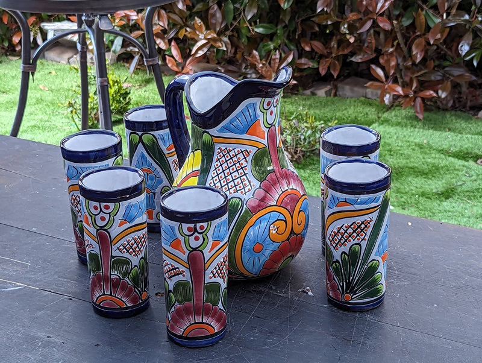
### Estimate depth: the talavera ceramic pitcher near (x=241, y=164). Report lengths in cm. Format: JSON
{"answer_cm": 101.8}

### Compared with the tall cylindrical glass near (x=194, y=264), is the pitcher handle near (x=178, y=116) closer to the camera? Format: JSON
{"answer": false}

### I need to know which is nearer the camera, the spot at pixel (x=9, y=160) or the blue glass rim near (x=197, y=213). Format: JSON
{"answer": "blue glass rim near (x=197, y=213)"}

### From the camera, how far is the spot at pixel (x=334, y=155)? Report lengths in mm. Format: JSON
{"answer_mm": 1094}

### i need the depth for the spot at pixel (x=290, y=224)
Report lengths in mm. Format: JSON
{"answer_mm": 1028}

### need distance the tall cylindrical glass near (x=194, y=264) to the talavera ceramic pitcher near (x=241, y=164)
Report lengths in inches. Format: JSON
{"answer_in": 5.7}

